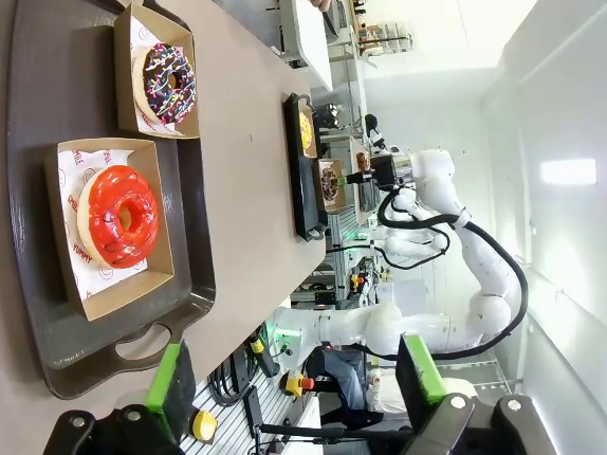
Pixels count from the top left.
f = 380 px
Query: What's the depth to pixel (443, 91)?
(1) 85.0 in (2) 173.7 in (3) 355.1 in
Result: 2
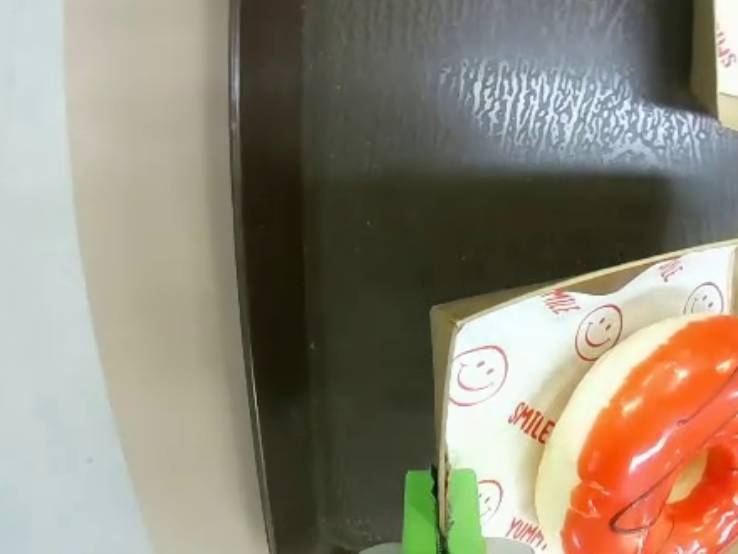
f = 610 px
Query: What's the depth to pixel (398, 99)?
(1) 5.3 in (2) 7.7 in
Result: 2
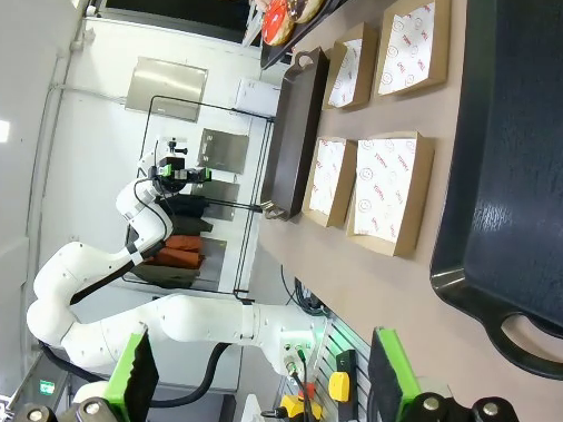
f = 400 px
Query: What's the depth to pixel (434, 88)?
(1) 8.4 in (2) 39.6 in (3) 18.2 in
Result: 3
